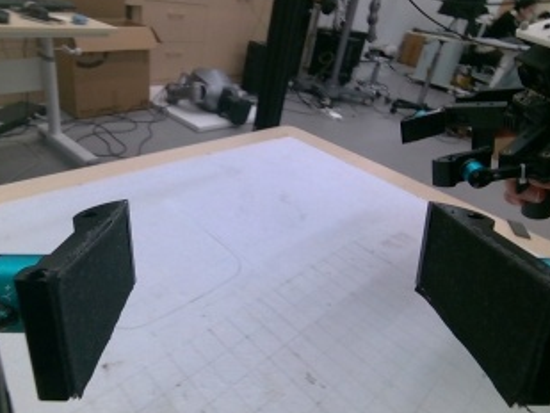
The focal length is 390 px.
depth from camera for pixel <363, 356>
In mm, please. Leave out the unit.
317
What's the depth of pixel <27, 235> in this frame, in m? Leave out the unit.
0.354
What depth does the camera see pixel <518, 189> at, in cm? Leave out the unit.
34.8
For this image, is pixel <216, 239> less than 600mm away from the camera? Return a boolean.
True
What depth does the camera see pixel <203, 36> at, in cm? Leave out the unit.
309.2
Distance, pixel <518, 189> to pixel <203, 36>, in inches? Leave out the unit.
124.7
